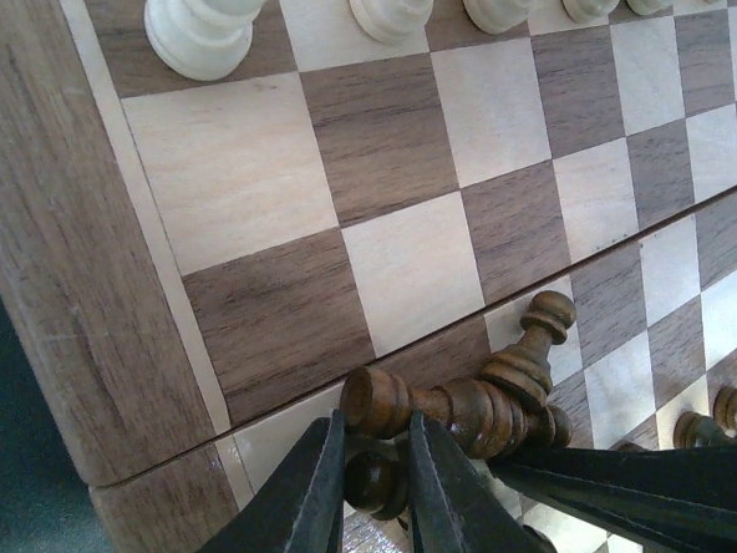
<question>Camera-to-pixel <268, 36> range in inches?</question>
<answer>3.4 in</answer>
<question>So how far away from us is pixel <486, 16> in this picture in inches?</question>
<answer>4.1 in</answer>
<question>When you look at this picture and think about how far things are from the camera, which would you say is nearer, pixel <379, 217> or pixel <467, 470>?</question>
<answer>pixel <467, 470></answer>
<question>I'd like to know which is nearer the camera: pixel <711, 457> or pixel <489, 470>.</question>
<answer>pixel <711, 457></answer>
